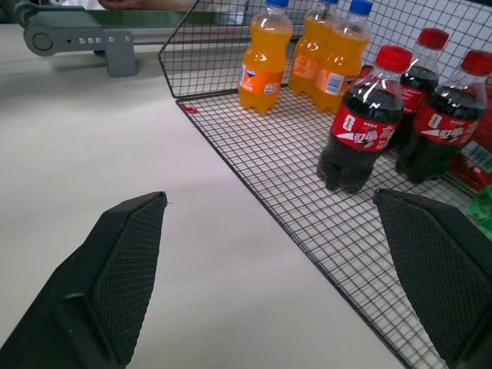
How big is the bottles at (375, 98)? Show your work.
Physical size ~ 15.5 cm
Endpoints: (339, 188), (397, 46)
Apparent size = sqrt((397 - 339)**2 + (188 - 46)**2) = 153 px
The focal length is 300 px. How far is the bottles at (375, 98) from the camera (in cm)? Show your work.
Depth = focal length * physical size / apparent size = 300 * 15.5 / 153 = 30.4 cm
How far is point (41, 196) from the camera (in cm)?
28.1
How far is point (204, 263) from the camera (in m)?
0.256
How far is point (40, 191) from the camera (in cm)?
28.5
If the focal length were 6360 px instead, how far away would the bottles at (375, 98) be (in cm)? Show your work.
Depth = focal length * physical size / apparent size = 6360 * 15.5 / 153 = 644.3 cm
